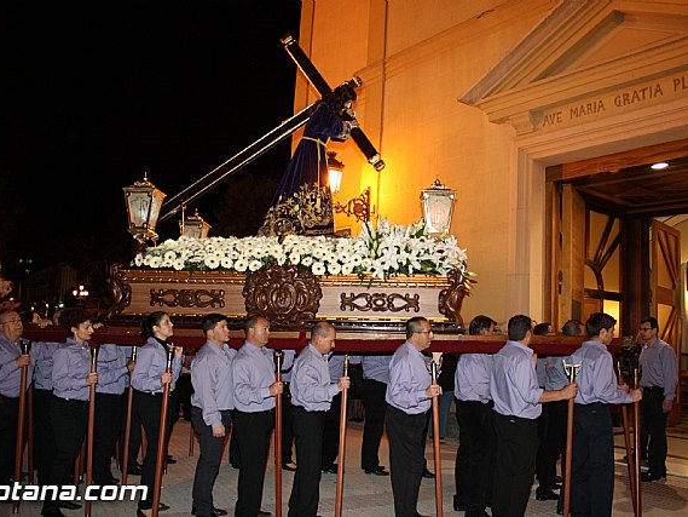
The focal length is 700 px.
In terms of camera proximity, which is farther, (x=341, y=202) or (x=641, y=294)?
(x=341, y=202)

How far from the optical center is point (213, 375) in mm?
6542

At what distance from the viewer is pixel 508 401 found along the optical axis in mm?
6315

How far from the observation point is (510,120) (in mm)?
11905

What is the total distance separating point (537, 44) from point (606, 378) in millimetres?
6385

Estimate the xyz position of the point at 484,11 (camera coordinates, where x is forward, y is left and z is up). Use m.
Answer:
(13.10, -2.64, 4.64)

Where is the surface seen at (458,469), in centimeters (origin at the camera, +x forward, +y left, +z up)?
(757, -125, -229)

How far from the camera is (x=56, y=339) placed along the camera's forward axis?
24.6ft

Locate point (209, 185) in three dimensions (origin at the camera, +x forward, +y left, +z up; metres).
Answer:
(11.57, 2.22, 1.20)

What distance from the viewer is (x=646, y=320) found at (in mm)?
10100

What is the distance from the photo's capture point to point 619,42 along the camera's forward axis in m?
10.5

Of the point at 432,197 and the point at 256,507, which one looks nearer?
the point at 256,507

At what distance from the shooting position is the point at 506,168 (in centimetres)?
1214

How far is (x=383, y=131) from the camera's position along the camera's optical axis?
15.1m

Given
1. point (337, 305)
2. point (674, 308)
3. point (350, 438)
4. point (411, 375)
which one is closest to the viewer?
point (411, 375)

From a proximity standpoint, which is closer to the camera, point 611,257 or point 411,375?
point 411,375

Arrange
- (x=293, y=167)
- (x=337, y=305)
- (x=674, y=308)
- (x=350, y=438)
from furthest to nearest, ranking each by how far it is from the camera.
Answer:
(x=674, y=308)
(x=350, y=438)
(x=293, y=167)
(x=337, y=305)

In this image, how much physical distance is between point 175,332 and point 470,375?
10.5ft

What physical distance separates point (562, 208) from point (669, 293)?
397 centimetres

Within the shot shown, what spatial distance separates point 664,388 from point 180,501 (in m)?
6.56

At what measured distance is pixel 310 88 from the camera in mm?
18453

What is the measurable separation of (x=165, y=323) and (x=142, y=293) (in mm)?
1776

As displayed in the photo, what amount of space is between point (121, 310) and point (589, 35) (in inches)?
313
